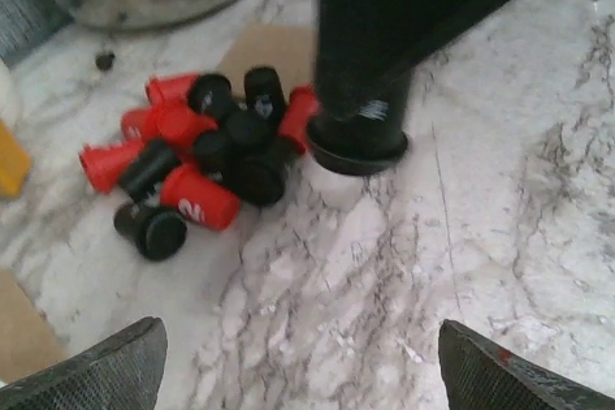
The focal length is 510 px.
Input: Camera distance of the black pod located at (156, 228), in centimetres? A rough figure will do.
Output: Roughly 31 centimetres.
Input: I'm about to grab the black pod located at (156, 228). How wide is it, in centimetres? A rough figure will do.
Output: It's about 3 centimetres across.
